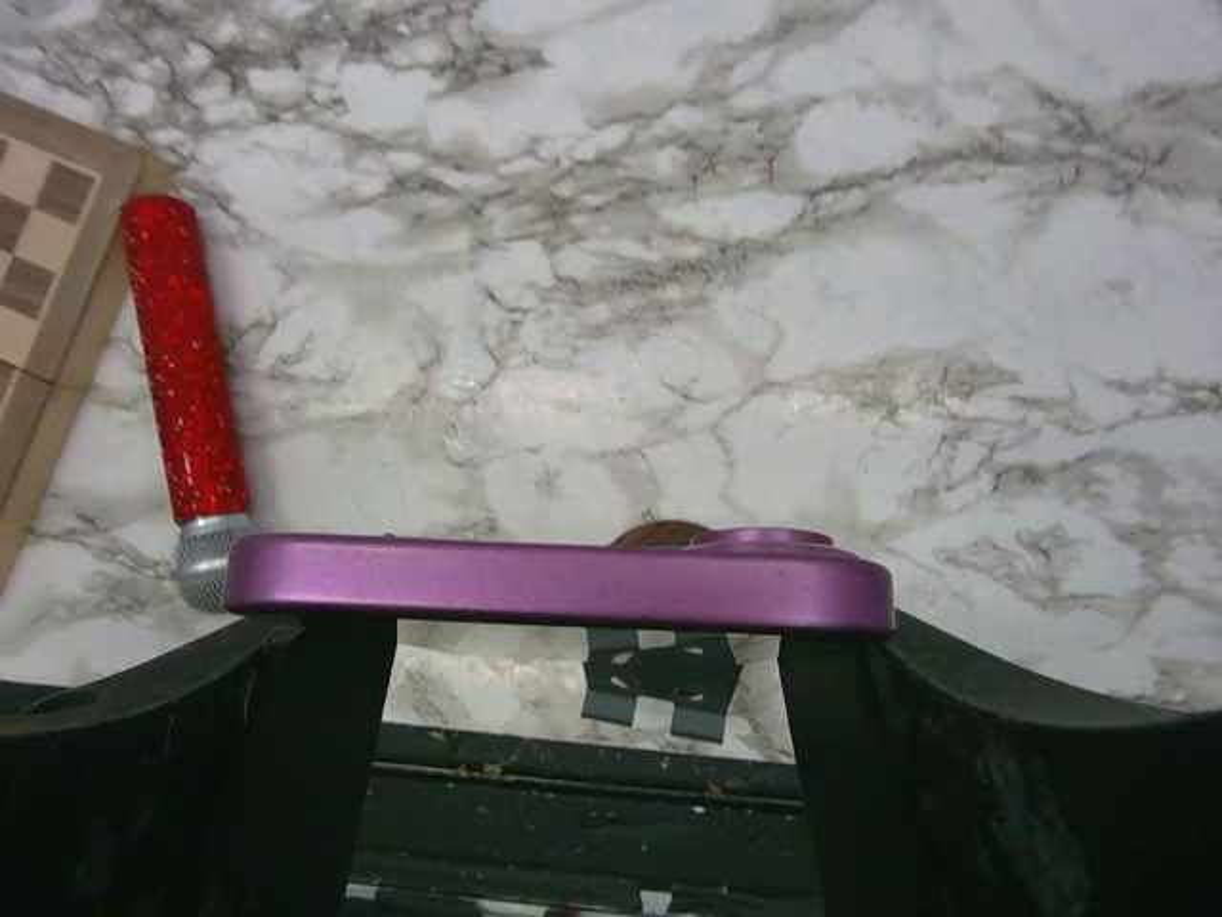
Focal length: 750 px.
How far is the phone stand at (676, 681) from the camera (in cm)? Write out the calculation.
Actual size ~ 8.1 cm
Edge pixels: (583, 665), (733, 691)
Size in the image = sqrt((733 - 583)**2 + (691 - 665)**2) = 152 px
Distance from the camera = focal length * actual size / size in the image = 750 * 8.1 / 152 = 40.0 cm
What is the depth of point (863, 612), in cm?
9.3
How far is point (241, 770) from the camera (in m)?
0.08
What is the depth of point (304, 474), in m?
0.43
